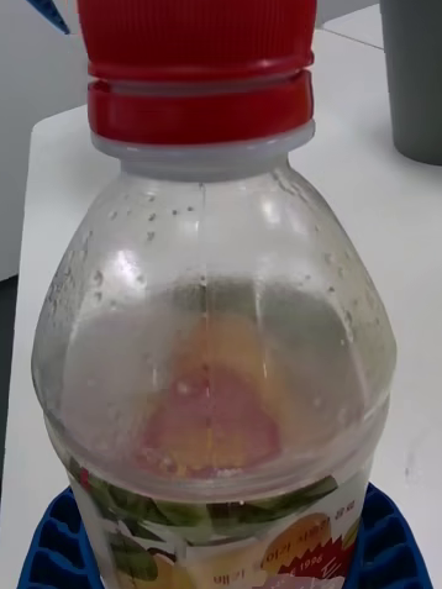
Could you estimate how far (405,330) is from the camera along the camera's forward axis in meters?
0.34

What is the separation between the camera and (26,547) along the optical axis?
0.26 meters

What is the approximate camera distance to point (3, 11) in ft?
5.04

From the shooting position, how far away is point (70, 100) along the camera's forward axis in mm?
1721

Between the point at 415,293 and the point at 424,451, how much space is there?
0.14 m

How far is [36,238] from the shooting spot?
1.838ft

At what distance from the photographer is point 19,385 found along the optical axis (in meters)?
0.37

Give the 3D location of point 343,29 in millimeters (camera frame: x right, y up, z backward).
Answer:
(233, 503, -955)

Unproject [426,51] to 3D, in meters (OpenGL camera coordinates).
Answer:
(0.178, 0.210, -0.433)

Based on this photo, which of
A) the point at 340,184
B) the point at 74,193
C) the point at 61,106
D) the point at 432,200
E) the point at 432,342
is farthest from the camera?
the point at 61,106

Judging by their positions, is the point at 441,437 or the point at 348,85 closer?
the point at 441,437

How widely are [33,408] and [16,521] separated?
90 millimetres

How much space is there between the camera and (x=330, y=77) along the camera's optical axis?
0.78m

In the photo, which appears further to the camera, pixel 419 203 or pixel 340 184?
pixel 340 184

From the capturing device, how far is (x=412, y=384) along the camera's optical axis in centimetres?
30.1

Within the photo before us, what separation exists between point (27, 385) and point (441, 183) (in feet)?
1.36

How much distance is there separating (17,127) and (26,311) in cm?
150.2
